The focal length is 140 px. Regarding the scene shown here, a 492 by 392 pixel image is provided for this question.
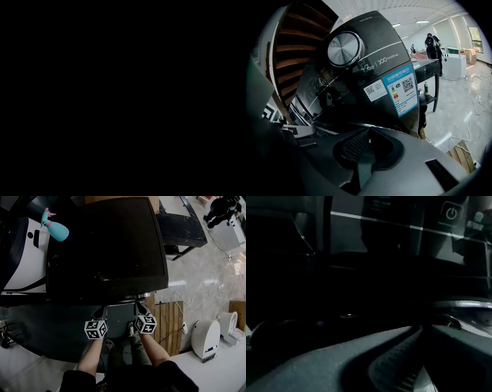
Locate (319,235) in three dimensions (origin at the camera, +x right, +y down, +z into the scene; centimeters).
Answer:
(-4.0, -4.3, 10.6)

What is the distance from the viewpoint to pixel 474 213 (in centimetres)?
7.0

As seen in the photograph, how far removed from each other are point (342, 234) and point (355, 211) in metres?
0.018

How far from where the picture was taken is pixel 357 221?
85 millimetres

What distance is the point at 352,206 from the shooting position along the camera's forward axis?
0.079 m

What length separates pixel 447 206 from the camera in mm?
70

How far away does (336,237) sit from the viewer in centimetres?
9.4

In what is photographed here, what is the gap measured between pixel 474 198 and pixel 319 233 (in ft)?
0.379

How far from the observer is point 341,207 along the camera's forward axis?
80 mm

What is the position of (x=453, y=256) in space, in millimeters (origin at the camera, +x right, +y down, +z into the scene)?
(74, -31, 105)

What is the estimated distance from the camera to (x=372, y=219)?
0.272ft

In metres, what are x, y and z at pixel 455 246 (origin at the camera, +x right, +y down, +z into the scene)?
(0.069, -0.037, 0.092)

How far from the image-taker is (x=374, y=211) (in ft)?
0.259

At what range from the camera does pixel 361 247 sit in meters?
0.112
